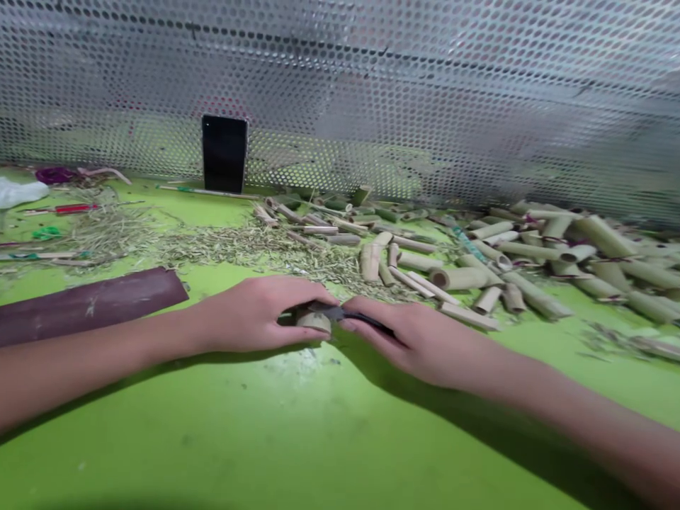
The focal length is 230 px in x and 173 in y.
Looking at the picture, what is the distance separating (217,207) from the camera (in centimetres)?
36.3

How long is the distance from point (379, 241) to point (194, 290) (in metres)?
0.297

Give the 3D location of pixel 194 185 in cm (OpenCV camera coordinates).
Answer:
(-28.3, -18.7, 38.6)

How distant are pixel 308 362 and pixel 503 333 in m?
0.249

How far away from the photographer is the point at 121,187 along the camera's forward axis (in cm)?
32.2

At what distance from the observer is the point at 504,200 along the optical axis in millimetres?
608

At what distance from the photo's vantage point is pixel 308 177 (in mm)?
466

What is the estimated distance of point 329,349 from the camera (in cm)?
23.9

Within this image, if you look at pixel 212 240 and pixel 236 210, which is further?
pixel 236 210

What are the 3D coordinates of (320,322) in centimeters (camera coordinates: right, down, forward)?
(-1.9, 8.6, 22.2)

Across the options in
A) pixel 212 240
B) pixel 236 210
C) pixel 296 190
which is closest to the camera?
pixel 212 240

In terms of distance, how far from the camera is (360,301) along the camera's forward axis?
234 millimetres

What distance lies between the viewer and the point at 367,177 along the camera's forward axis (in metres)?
0.480

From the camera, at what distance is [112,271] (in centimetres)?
20.6

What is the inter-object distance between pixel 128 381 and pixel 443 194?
25.32 inches

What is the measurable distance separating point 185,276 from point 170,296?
0.039 m

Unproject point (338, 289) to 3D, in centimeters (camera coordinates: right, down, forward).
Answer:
(-0.4, 5.9, 30.5)

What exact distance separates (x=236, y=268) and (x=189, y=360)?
0.474 ft

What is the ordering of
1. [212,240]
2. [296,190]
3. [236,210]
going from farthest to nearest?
[296,190] > [236,210] > [212,240]

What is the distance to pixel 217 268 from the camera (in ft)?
0.872

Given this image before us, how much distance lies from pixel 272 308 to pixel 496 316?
306 mm

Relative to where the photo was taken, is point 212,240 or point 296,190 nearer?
point 212,240
